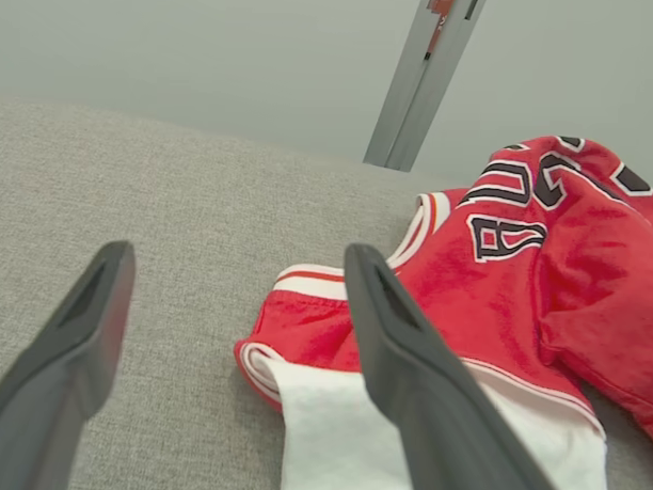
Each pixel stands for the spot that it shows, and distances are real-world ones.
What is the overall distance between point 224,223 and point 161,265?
5.9 centimetres

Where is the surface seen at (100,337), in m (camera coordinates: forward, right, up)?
(0.077, -0.035, -0.015)

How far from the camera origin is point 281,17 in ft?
2.234

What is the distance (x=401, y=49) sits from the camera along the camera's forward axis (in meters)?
0.723

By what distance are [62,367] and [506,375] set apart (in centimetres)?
20.3

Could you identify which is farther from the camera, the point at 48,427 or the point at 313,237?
the point at 313,237

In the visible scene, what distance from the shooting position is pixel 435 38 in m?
0.726

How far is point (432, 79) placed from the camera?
0.750 metres

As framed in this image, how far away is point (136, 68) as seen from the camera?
69.6cm

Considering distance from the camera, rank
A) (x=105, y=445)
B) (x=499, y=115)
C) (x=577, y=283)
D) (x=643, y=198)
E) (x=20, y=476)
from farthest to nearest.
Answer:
(x=499, y=115) → (x=643, y=198) → (x=577, y=283) → (x=105, y=445) → (x=20, y=476)

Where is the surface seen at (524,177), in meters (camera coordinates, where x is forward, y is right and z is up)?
(0.308, 0.106, 0.037)

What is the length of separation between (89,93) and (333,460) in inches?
26.96

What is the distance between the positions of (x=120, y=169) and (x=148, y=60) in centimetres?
42.0

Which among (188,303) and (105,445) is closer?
(105,445)

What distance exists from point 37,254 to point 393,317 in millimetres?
230

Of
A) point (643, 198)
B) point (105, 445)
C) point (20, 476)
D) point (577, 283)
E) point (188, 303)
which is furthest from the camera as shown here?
point (643, 198)

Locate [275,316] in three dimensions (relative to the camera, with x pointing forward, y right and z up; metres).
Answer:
(0.254, -0.025, -0.035)

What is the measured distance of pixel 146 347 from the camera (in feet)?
0.742

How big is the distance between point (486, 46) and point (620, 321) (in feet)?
1.843

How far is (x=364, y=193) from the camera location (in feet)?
1.365

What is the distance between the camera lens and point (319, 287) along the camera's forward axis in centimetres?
27.0

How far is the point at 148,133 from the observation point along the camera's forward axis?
41.3cm

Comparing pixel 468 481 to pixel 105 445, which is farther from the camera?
pixel 105 445
